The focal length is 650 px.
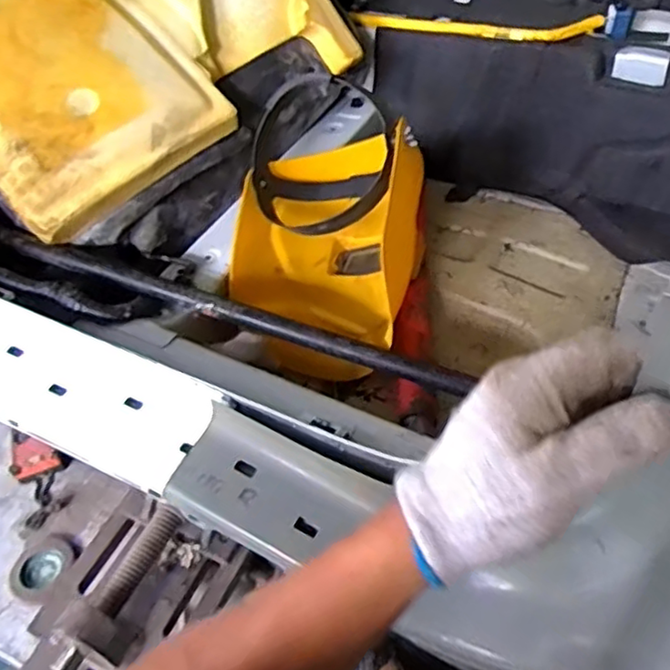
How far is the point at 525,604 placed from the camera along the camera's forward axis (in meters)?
0.417

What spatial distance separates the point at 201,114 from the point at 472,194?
1.412 ft

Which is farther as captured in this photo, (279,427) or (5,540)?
(5,540)

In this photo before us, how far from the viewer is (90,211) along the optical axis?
780 mm

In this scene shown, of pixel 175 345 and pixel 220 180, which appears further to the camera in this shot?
pixel 220 180

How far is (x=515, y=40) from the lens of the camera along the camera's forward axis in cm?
89.7

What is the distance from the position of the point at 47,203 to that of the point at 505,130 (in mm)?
638

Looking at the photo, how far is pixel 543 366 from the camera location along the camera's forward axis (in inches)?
11.30

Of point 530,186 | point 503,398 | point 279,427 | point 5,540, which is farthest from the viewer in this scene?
point 5,540

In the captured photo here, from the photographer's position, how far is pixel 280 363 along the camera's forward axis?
2.425ft

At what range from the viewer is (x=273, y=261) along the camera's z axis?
0.847 m

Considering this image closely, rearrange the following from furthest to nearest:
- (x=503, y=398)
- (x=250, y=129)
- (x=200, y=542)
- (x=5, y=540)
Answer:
(x=5, y=540) > (x=250, y=129) > (x=200, y=542) > (x=503, y=398)

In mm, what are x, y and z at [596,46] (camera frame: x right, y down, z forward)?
(366, -403, 858)

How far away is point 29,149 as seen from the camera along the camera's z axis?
0.766 m

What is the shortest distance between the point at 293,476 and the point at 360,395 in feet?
0.705

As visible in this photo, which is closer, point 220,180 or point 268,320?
point 268,320

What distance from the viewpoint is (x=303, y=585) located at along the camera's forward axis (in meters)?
0.326

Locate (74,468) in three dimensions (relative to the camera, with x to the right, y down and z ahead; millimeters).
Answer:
(-447, 226, 1176)

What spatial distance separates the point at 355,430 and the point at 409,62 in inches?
25.83

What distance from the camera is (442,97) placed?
3.202 feet

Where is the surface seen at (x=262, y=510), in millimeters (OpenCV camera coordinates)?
(-60, 145, 565)

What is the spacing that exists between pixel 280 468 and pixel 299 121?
22.51 inches

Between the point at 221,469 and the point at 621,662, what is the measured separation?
344 millimetres
